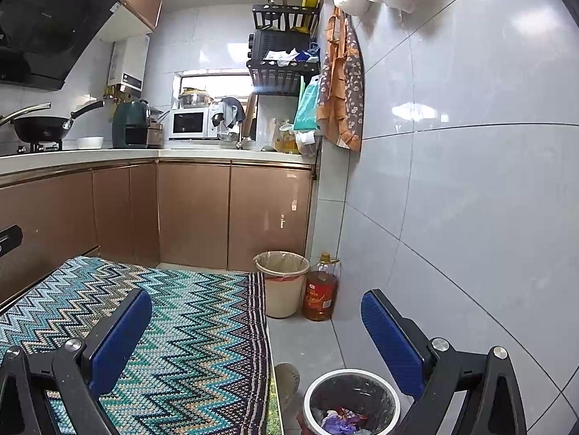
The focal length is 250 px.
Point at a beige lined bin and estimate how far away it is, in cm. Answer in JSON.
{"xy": [282, 282], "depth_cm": 115.3}
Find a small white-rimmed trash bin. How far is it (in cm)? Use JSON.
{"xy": [351, 411], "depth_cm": 53.9}
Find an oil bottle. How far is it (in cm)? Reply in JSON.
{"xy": [320, 291], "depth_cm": 117.6}
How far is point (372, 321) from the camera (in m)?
0.098
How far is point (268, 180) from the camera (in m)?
1.391
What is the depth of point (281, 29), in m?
1.319
